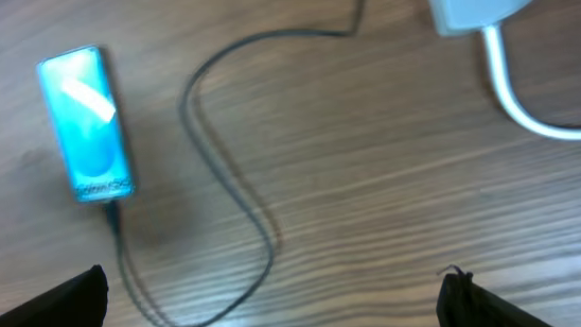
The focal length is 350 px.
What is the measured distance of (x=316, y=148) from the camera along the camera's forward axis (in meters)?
0.304

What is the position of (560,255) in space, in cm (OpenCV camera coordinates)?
(22.1, 7.5, 29.2)

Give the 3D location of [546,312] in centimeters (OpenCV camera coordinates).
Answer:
(21.7, 12.7, 30.1)

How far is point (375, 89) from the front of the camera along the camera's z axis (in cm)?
28.9

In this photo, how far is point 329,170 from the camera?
0.306m

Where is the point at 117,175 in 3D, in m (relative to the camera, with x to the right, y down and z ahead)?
(-0.171, 0.012, 0.330)

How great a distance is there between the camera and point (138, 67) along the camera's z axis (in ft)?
1.037

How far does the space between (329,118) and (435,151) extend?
92mm

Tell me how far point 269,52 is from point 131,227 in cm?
22.2

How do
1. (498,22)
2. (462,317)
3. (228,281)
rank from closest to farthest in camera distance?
(462,317) → (498,22) → (228,281)

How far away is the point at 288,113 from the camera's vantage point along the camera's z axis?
0.303 metres

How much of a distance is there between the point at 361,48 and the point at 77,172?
29.7 centimetres

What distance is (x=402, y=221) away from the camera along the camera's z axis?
305mm

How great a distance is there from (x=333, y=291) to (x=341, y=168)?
0.118 metres

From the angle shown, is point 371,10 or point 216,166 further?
point 216,166

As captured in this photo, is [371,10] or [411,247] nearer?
[371,10]

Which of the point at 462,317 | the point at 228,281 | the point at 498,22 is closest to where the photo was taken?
the point at 462,317

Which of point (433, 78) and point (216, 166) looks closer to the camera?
point (433, 78)

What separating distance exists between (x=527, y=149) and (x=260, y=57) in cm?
23.0

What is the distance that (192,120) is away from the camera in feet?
1.037

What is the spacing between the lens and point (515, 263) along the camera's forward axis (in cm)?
29.8

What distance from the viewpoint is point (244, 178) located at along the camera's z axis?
0.318 metres

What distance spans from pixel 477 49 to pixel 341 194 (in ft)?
0.518
